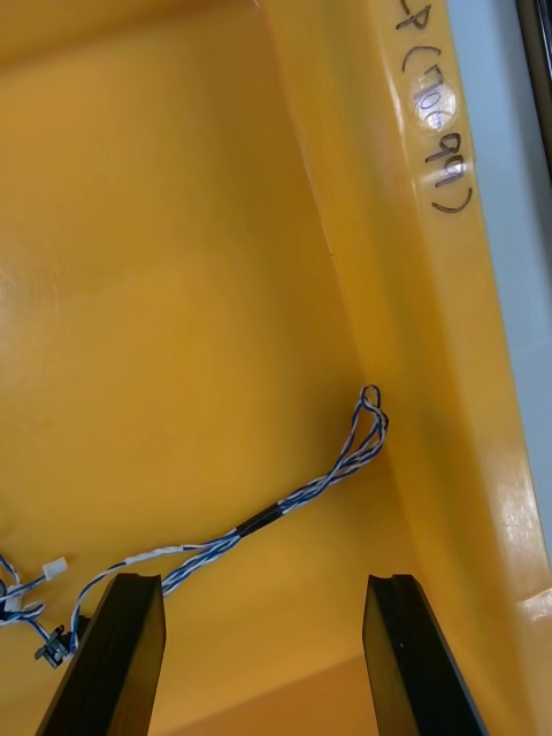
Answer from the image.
(1) From the point at (x=505, y=527), how far is the point at (x=389, y=401)? Answer in centimetres. Answer in JSON.
Solution: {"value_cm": 6}
(2) From the point at (x=296, y=444), how far is the point at (x=83, y=277)? Answer in centimetres. Answer in JSON.
Solution: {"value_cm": 10}
(3) From the point at (x=59, y=328), how far is the point at (x=462, y=337)? Answer in centimetres. Answer in JSON.
Solution: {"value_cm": 13}
(4) Depth to the point at (x=305, y=707), please. Answer in centimetres. Answer in JSON.
Solution: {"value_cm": 20}
